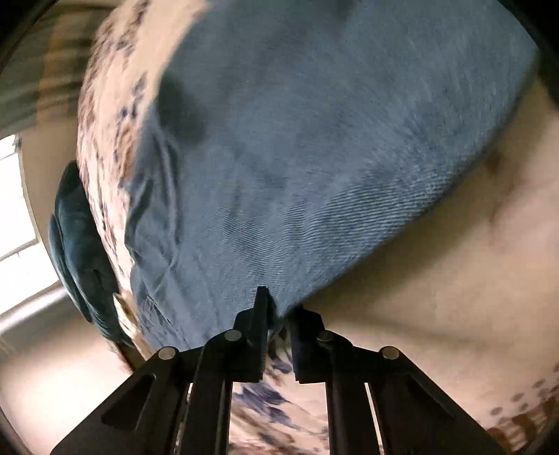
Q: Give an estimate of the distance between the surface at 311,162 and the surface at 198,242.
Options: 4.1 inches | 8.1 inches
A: 4.1 inches
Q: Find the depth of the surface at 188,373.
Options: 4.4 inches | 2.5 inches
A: 2.5 inches
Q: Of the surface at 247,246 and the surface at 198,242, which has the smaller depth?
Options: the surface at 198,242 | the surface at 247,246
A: the surface at 247,246
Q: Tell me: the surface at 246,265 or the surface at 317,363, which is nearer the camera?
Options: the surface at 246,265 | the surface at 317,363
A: the surface at 317,363
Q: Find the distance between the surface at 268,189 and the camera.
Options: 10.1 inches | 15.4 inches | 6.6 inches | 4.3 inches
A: 4.3 inches
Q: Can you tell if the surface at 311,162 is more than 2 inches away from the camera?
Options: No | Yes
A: Yes
